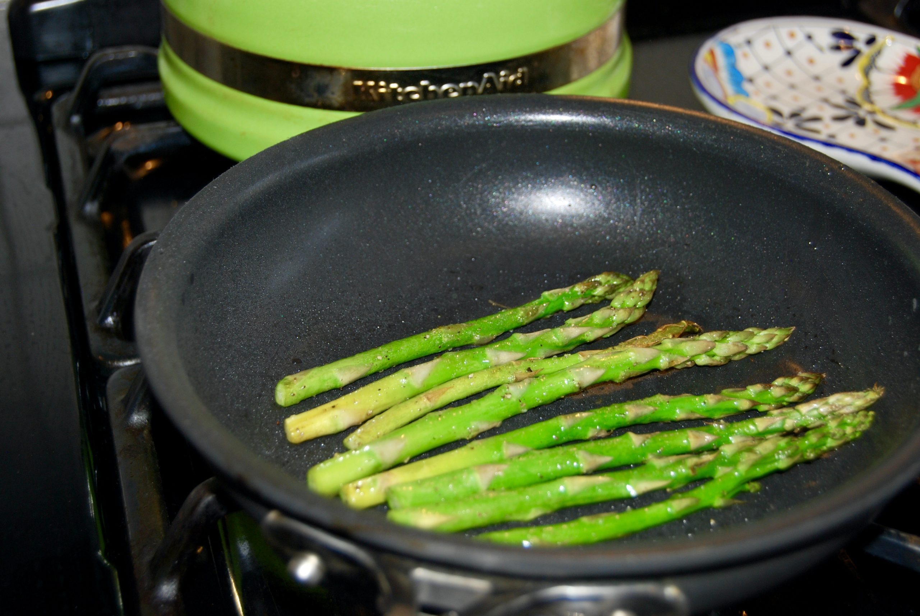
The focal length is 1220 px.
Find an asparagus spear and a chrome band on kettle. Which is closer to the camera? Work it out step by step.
Asparagus spear: at (636, 448), depth: about 43.5 cm
Chrome band on kettle: at (389, 78), depth: about 50.5 cm
Compare the depths: 43.5 < 50.5
Closer to the camera: asparagus spear
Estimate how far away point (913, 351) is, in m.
0.440
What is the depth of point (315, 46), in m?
0.496
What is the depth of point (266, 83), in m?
0.514
